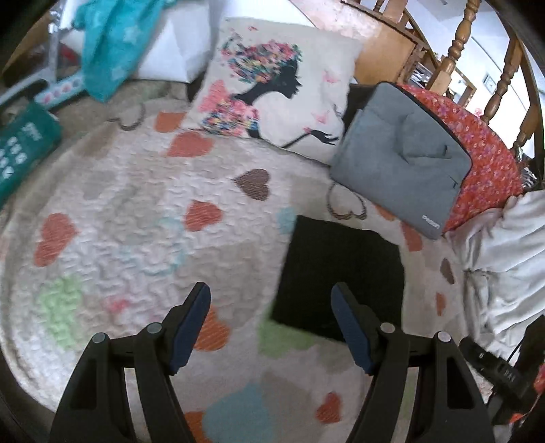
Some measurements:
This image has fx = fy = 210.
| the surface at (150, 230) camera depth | 262 mm |
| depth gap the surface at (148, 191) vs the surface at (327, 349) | 59 mm |
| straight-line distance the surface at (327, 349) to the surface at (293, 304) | 80 mm |
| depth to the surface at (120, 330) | 170 mm |
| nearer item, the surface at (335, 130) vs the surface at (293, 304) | The surface at (293, 304) |
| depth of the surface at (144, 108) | 366 mm |
